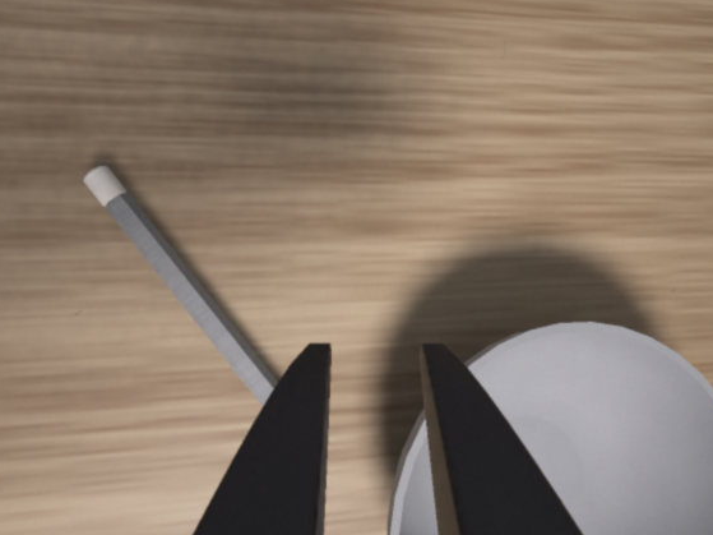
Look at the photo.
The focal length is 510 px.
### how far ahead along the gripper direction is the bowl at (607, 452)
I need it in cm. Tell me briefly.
Along the tool axis, the bowl at (607, 452) sits beyond the tool tip by 6.4 centimeters.

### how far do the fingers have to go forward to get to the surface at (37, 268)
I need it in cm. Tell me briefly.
The approach depth from the fingertips to the surface at (37, 268) is about 8.2 centimeters.

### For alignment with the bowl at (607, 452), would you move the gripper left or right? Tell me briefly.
Horizontally, the bowl at (607, 452) is offset from the gripper to the right.

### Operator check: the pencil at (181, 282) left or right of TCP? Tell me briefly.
Compared with the jaws, the pencil at (181, 282) is off to the left.

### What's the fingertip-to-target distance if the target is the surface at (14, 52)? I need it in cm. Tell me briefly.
The straight-line distance between the gripper tips and the surface at (14, 52) is 19.4 centimeters.

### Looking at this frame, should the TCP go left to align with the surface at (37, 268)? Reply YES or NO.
YES

